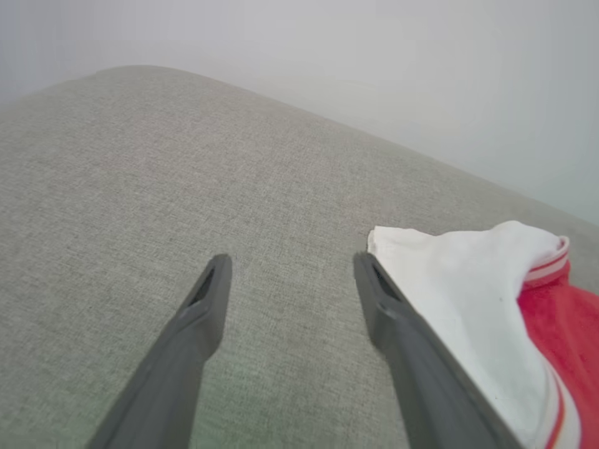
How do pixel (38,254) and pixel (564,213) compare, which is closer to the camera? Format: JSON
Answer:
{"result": "pixel (38,254)"}
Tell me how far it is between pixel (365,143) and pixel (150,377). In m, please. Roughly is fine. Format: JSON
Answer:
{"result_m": 0.33}
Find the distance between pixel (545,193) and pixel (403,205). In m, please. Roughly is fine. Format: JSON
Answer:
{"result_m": 0.45}
